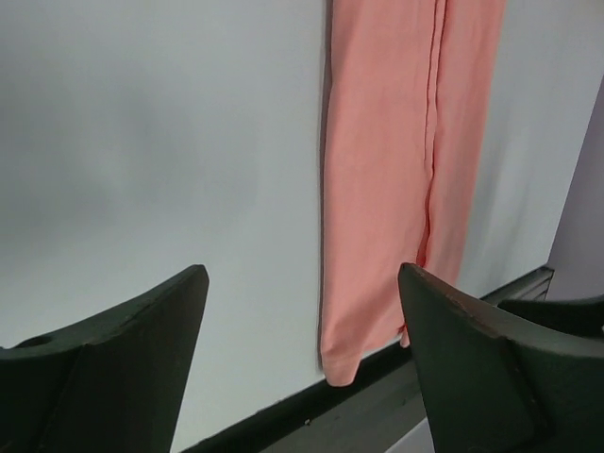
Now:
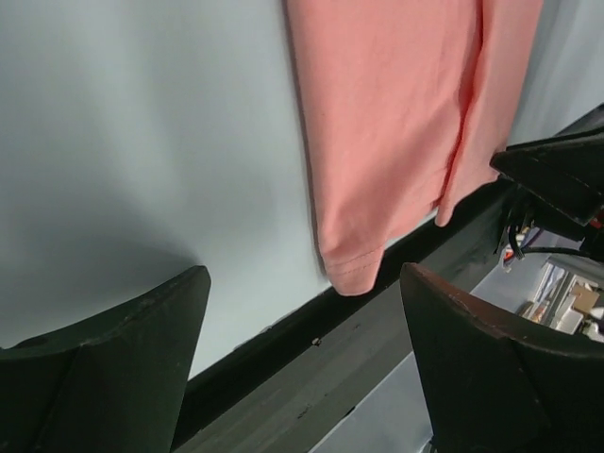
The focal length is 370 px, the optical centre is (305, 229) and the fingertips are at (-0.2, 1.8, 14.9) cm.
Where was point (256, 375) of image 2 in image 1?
[263, 440]
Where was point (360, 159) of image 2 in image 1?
[351, 293]
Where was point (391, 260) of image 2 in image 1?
[366, 369]
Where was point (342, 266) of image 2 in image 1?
[334, 363]
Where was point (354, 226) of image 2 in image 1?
[344, 337]
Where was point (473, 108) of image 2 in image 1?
[426, 266]
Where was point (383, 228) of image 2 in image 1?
[362, 341]
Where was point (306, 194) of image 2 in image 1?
[317, 312]
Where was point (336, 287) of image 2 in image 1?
[328, 379]
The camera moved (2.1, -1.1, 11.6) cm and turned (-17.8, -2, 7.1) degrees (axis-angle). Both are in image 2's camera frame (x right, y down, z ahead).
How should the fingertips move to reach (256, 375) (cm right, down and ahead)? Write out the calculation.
In image 1: (263, 440)
Lens distortion: small
Without the rotation = (263, 440) rotated by (17.8, 2, -7.1) degrees = (297, 309)
Disparity in y = 309 − 375 = -66 px
Pixels from centre = 309 − 229 = 80 px
Depth = (focal length × move down − pixels from centre × move ahead) / disparity = (370 × (-1.1) − 80 × 11.6) / (-66) = (-407 − 928) / (-66) = -1335 / (-66) = 20.2 cm
Right of the camera = (x − centre x) × depth / focal length = (256 − 305) × 20.2 / 370 = -2.7 cm
Down from the camera = (y − centre y) × depth / focal length = (375 − 229) × 20.2 / 370 = 8.0 cm
From the fingertips = (right, down, depth) − fingertips = (-2.7, 8.0, 20.2) − (-0.2, 1.8, 14.9) = (-2.5, 6.2, 5.3) cm
If I closed now, would that point be between the fingertips? no
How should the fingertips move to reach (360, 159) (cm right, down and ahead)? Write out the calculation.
In image 1: (351, 293)
Lens distortion: small, but the shift is too small to rely on once the turn is undone
Estimated depth ≈ 19.0 cm
Right of the camera = (x − centre x) × depth / focal length = (360 − 305) × 19.0 / 370 = 2.8 cm
Down from the camera = (y − centre y) × depth / focal length = (159 − 229) × 19.0 / 370 = -3.6 cm
From the fingertips = (right, down, depth) − fingertips = (2.8, -3.6, 19.0) − (-0.2, 1.8, 14.9) = (3.0, -5.4, 4.1) cm
If I closed now, would that point be between the fingertips? no
